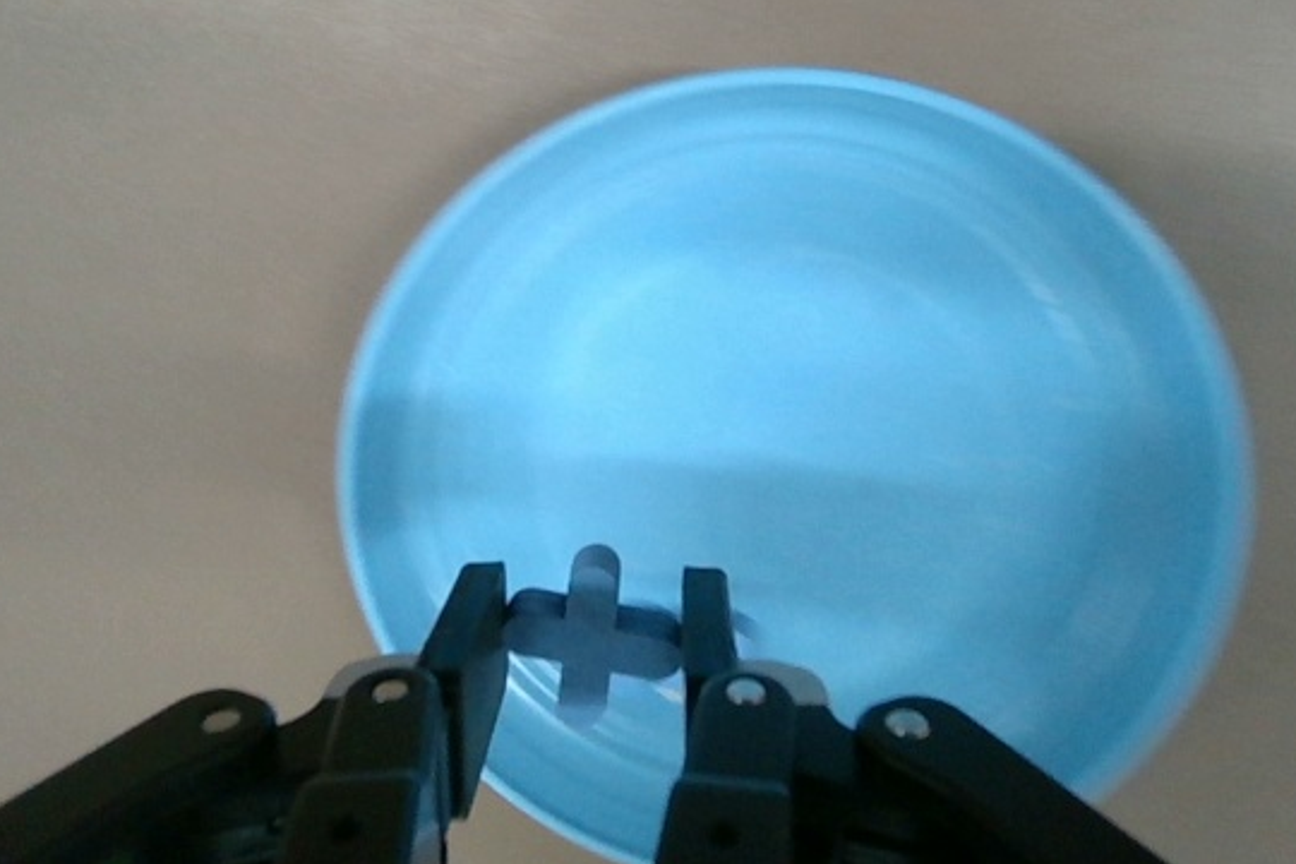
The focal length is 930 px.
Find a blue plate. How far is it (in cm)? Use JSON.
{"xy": [810, 330], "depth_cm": 21.9}
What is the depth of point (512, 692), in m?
0.240
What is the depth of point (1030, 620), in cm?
22.8
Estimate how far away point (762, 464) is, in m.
0.227
